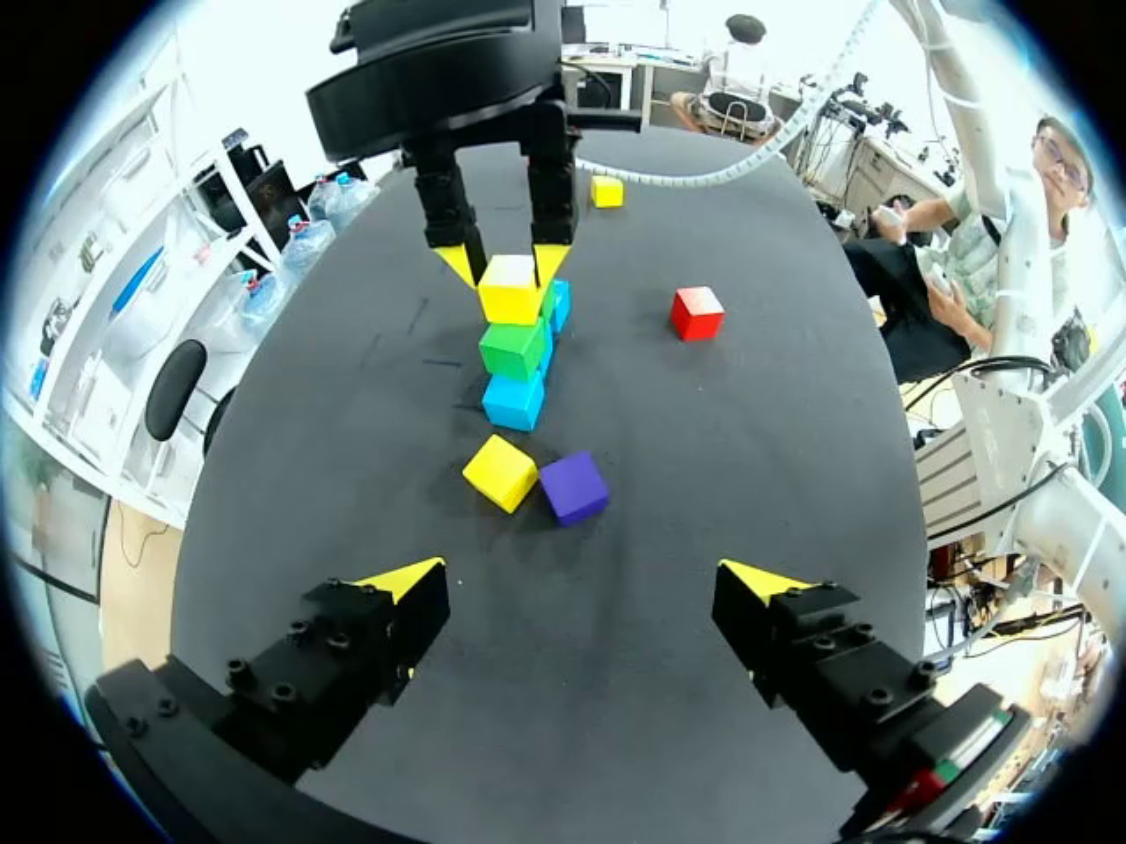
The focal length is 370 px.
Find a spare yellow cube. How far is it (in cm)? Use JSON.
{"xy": [502, 472], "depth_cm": 20.3}
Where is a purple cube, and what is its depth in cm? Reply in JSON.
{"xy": [576, 487], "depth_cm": 20.0}
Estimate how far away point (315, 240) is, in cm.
107.2
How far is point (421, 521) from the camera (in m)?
0.219
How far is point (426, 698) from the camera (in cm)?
16.7
